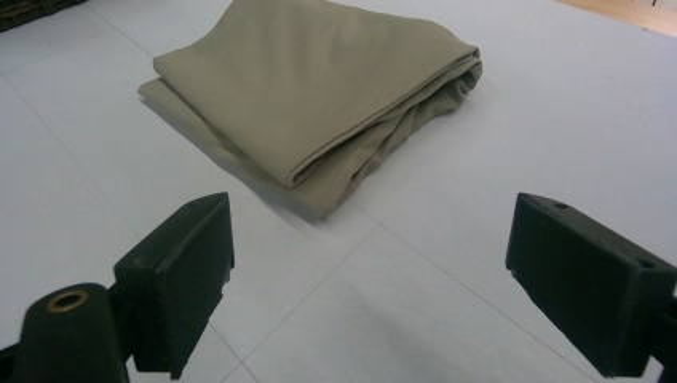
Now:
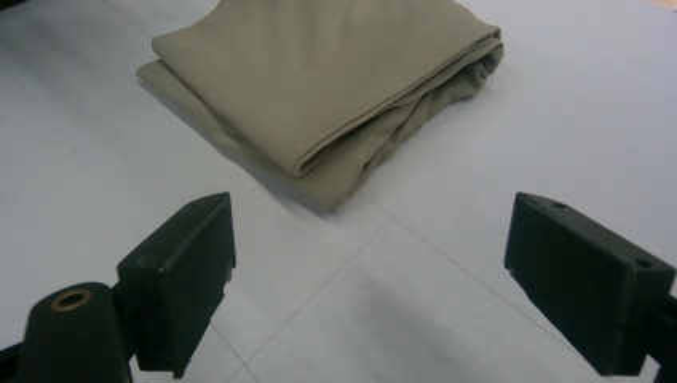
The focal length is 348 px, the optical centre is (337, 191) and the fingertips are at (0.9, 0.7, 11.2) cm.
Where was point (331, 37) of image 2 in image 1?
[322, 56]
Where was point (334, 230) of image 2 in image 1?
[325, 236]
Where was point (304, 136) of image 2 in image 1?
[296, 149]
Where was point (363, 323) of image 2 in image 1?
[352, 322]
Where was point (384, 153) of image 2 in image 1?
[371, 165]
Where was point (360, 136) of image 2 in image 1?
[348, 149]
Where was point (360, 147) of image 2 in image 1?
[348, 159]
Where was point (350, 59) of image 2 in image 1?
[339, 77]
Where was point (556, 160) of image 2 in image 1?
[534, 169]
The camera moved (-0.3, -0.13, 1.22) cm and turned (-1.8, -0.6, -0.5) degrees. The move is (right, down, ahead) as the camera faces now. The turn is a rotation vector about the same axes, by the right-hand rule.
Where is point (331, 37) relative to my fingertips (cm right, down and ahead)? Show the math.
In image 1: (322, 56)
Lens distortion: small
With the camera's turn undone = (322, 56) rotated by (1.8, 0.6, 0.5) degrees = (327, 43)
Disparity in y = 43 - 37 = 6 px, too small to triangulate
Depth by eye: about 21.7 cm
Right of the camera = (x - centre x) * depth / focal length = (331 - 337) * 21.7 / 348 = -0.4 cm
Down from the camera = (y - centre y) * depth / focal length = (37 - 191) * 21.7 / 348 = -9.6 cm
Offset = (right, down, depth) - fingertips = (-0.4, -9.6, 21.7) - (0.9, 0.7, 11.2) = (-1.3, -10.3, 10.5) cm
Between the fingers? no
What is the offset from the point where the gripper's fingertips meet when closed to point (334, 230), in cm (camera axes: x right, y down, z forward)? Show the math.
In image 1: (325, 236)
Lens distortion: small
With the camera's turn undone = (325, 236) rotated by (1.8, 0.6, 0.5) degrees = (328, 225)
Disparity in x = 328 - 334 = -6 px, too small to triangulate
Depth by eye: about 17.1 cm
Right of the camera = (x - centre x) * depth / focal length = (334 - 337) * 17.1 / 348 = -0.1 cm
Down from the camera = (y - centre y) * depth / focal length = (230 - 191) * 17.1 / 348 = 1.9 cm
Offset = (right, down, depth) - fingertips = (-0.1, 1.9, 17.1) - (0.9, 0.7, 11.2) = (-1.0, 1.2, 5.9) cm
Between the fingers? no
